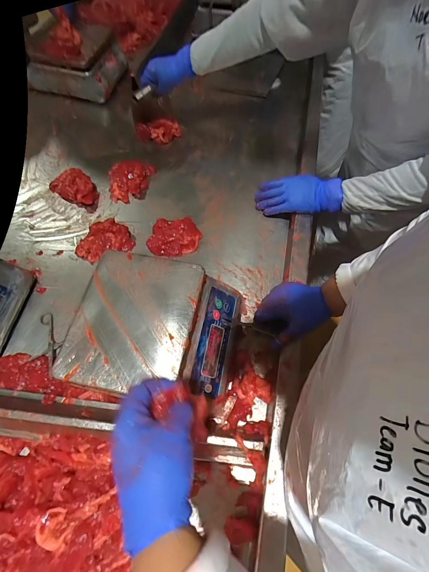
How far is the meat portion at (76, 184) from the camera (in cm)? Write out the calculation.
Endpoints: (57, 176), (96, 201)
Physical size ~ 11.9 cm
Size in pixels = sqrt((96 - 57)**2 + (201 - 176)**2) = 46 px
Focal length ~ 270 px
Distance = focal length * physical size / size in pixels = 270 * 11.9 / 46 = 69.8 cm
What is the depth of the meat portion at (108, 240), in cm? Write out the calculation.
Endpoints: (75, 252), (131, 234)
Physical size ~ 13.5 cm
Size in pixels = sqrt((131 - 75)**2 + (252 - 234)**2) = 59 px
Distance = focal length * physical size / size in pixels = 270 * 13.5 / 59 = 61.8 cm
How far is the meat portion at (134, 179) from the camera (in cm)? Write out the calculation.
Endpoints: (108, 173), (155, 173)
Physical size ~ 12.0 cm
Size in pixels = 155 - 108 = 47 px
Distance = focal length * physical size / size in pixels = 270 * 12.0 / 47 = 68.9 cm
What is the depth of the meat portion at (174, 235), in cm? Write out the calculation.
Endpoints: (148, 238), (201, 238)
Physical size ~ 12.0 cm
Size in pixels = 201 - 148 = 53 px
Distance = focal length * physical size / size in pixels = 270 * 12.0 / 53 = 61.1 cm
